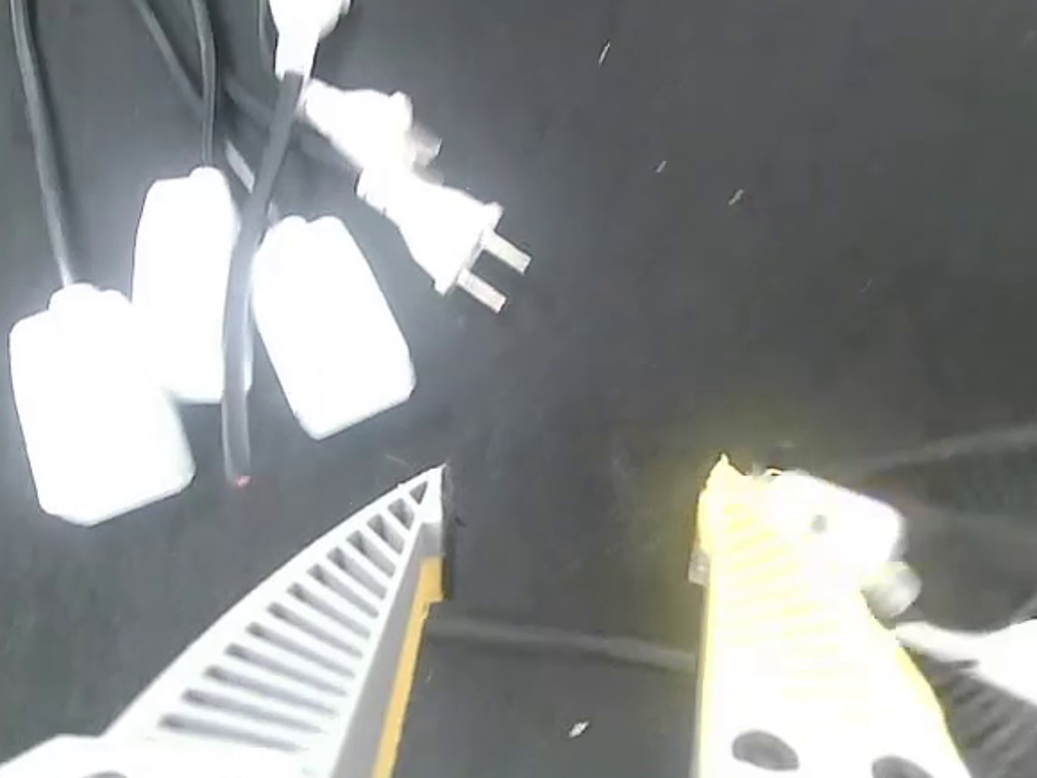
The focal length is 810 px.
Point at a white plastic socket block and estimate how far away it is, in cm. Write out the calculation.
Location: (109, 453)
Endpoints: (54, 295), (126, 512)
Size in pixels = √((126 - 54)² + (512 - 295)²) = 229 px
Physical size ≈ 5.8 cm
Depth = focal length · physical size / size in pixels = 810 · 5.8 / 229 = 20.5 cm
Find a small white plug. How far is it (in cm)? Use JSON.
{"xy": [447, 228], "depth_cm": 21.8}
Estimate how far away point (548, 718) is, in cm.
19.7
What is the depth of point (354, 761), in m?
0.08
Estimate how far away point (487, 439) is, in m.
0.22
